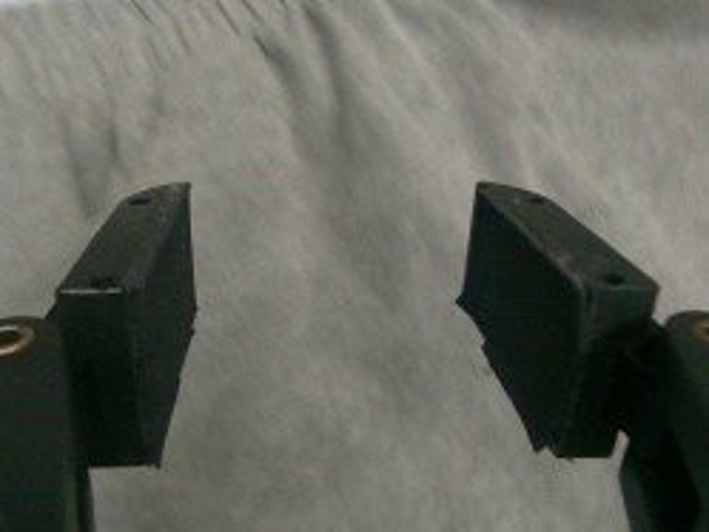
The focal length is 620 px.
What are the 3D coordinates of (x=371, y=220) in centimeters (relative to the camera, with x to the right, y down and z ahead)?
(0.5, -1.4, 19.7)

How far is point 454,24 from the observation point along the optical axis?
0.233 meters

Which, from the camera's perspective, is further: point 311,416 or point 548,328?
point 311,416

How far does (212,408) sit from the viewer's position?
0.168m

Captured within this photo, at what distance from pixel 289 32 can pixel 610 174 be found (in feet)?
0.399

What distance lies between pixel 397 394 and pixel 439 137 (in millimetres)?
89

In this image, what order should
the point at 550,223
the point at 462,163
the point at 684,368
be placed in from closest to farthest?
the point at 684,368, the point at 550,223, the point at 462,163

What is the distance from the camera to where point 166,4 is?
0.725 ft

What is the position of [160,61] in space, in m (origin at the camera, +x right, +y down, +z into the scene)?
(-0.068, -0.071, 0.211)

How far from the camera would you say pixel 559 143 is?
8.56 inches

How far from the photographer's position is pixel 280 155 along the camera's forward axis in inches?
7.94

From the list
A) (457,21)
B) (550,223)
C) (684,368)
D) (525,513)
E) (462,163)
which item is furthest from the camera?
(457,21)

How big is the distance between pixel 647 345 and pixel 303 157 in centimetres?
13.9

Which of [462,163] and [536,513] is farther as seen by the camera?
[462,163]

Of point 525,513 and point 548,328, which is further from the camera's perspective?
point 525,513

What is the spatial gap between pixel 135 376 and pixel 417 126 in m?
0.157

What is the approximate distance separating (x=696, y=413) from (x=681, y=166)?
0.177 meters

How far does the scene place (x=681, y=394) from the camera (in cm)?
7.2

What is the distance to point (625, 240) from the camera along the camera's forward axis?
8.09 inches

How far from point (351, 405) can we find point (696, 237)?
12.6cm

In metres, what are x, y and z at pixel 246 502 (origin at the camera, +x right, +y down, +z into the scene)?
(-0.029, 0.062, 0.159)

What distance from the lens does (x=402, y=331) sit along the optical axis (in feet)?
0.603

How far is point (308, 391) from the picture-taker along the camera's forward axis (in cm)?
17.3
